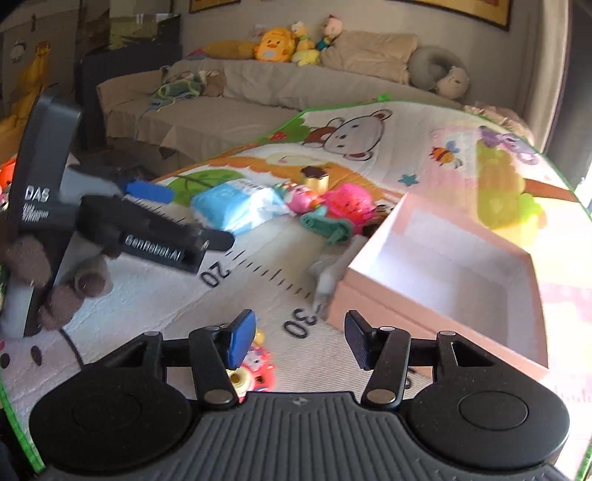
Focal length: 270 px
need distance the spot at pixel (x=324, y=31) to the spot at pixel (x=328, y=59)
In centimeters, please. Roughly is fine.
approx. 26 cm
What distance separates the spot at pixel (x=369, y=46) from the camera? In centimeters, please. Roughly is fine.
approx. 109 cm
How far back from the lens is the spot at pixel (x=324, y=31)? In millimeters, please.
approx. 1196 mm
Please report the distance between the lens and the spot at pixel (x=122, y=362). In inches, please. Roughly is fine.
approx. 3 in
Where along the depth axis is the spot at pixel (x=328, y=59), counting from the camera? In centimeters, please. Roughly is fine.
approx. 117 cm
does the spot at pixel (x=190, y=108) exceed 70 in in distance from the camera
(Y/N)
N
